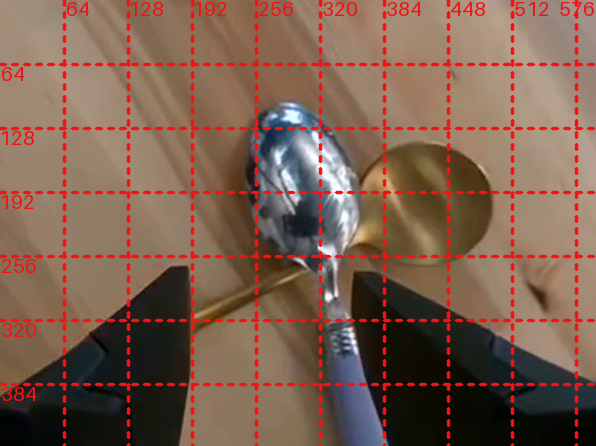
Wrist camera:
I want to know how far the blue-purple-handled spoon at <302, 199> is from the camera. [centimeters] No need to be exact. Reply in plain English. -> From the viewpoint of this photo, the blue-purple-handled spoon at <302, 199> is 16 centimeters away.
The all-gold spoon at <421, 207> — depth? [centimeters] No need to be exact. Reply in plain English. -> As far as I can tell, the all-gold spoon at <421, 207> is 18 centimeters from the camera.
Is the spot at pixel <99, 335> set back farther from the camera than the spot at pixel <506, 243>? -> No
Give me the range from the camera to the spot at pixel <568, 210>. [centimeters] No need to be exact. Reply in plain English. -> The estimated depth of the spot at pixel <568, 210> from the camera is 19 centimeters.
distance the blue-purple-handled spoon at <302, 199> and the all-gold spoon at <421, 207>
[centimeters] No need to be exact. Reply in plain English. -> The blue-purple-handled spoon at <302, 199> and the all-gold spoon at <421, 207> sit about 4 centimeters from each other.
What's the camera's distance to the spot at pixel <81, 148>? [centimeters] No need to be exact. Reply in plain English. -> The camera sees the spot at pixel <81, 148> at a depth of 16 centimeters.
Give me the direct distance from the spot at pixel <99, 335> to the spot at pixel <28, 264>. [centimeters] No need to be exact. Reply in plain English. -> The Euclidean distance from the spot at pixel <99, 335> to the spot at pixel <28, 264> measures 11 centimeters.
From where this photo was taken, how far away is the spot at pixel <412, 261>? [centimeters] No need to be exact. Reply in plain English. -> Looking through the camera, the spot at pixel <412, 261> is about 18 centimeters away.
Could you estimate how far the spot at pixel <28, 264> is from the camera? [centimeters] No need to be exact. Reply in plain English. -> The depth at the spot at pixel <28, 264> is 16 centimeters.
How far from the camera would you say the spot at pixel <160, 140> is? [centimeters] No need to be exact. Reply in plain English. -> The spot at pixel <160, 140> appears at a camera distance of 17 centimeters.
